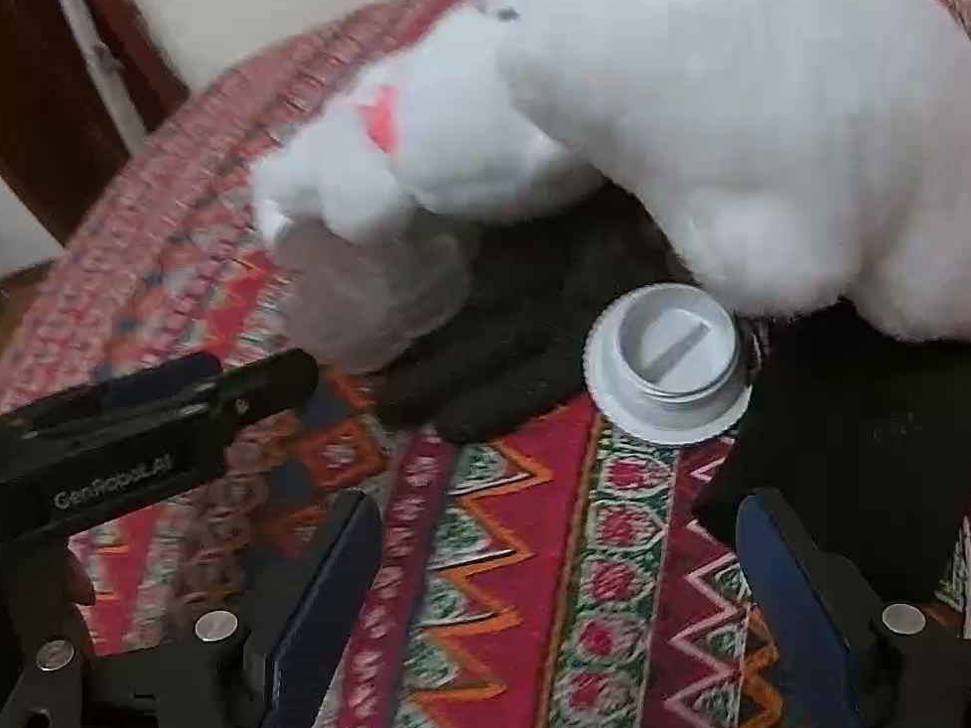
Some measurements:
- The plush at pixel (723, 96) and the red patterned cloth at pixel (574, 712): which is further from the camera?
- The red patterned cloth is farther.
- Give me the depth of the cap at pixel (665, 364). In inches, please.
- 8.7 inches, roughly.
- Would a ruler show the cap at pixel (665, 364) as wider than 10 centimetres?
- nope
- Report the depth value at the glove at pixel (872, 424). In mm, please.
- 184 millimetres.
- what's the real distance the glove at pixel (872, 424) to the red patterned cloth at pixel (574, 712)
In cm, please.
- I get 13.6 centimetres.
